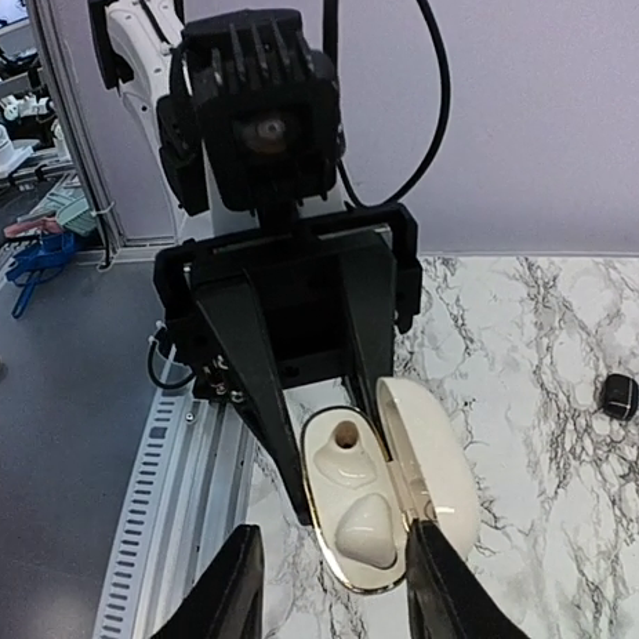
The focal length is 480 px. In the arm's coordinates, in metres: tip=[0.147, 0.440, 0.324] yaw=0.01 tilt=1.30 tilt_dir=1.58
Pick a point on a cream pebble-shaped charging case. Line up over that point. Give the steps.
Cream pebble-shaped charging case: pixel (366, 494)
Spot straight below the gripper: (338, 565)
Error right in the image: about 0.008 m
Error up in the image: about 0.019 m
Image right, in the arm's axes = (cos(yaw), sin(yaw)) = (cos(0.01), sin(0.01)) = (1.000, 0.010)
Image up, in the arm's axes = (-sin(yaw), cos(yaw)) = (-0.010, 1.000)
Move = error right * image right + error up * image up = 0.008 * (1.000, 0.010) + 0.019 * (-0.010, 1.000) = (0.008, 0.019) m
Target = tip + move = (0.147, 0.440) + (0.008, 0.019) = (0.155, 0.459) m
Distance to move = sqrt(0.008^2 + 0.019^2) = 0.021 m
Lined up before moving (within 0.02 m)? 0.021 >= 0.02, so no
